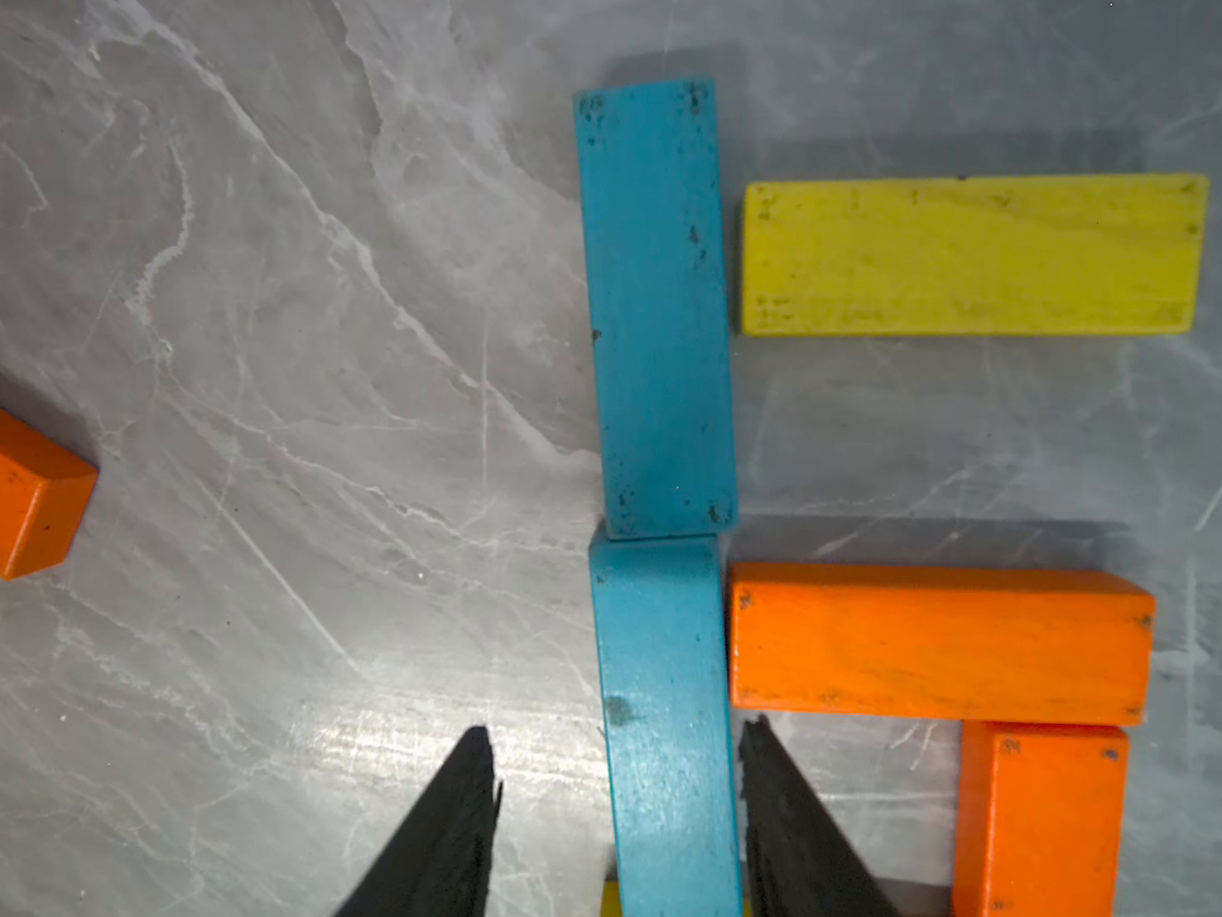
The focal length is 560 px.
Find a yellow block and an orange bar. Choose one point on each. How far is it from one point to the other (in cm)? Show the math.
Yellow block: at (1042, 253), depth ≈ 11.3 cm
Orange bar: at (849, 639), depth ≈ 12.6 cm
Difference across the image ≈ 8.4 cm
Depth difference = 12.6 − 11.3 = 1.3 cm
Distance = √(difference across the image² + depth difference²) = √(8.4² + 1.3²) = 8.5 cm
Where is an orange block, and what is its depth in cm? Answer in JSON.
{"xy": [1042, 774], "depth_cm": 12.7}
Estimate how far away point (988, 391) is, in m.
0.131
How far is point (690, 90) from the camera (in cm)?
11.4
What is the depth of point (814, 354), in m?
0.132
